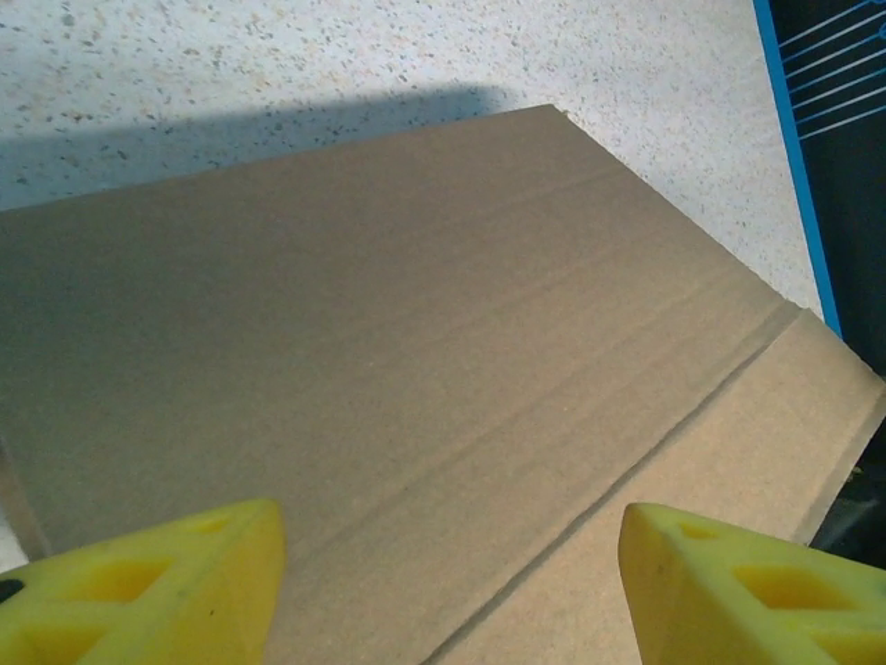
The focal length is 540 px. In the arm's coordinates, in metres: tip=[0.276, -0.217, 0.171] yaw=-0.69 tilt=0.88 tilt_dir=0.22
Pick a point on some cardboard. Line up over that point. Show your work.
Cardboard: at (453, 340)
Going straight down, the gripper lands at: (347, 504)
Error right in the image ~ 0.039 m
Error up in the image ~ 0.044 m
Image right, in the arm's axes = (cos(yaw), sin(yaw)) = (cos(-0.69), sin(-0.69)) = (0.771, -0.637)
Image up, in the arm's axes = (-sin(yaw), cos(yaw)) = (0.637, 0.771)
Move = error right * image right + error up * image up = 0.039 * (0.771, -0.637) + 0.044 * (0.637, 0.771) = (0.058, 0.009) m
Goal = tip + move = (0.276, -0.217) + (0.058, 0.009) = (0.334, -0.208) m
Distance to move = sqrt(0.058**2 + 0.009**2) = 0.059 m
Lined up already (within 0.02 m)? 0.059 >= 0.02, so no
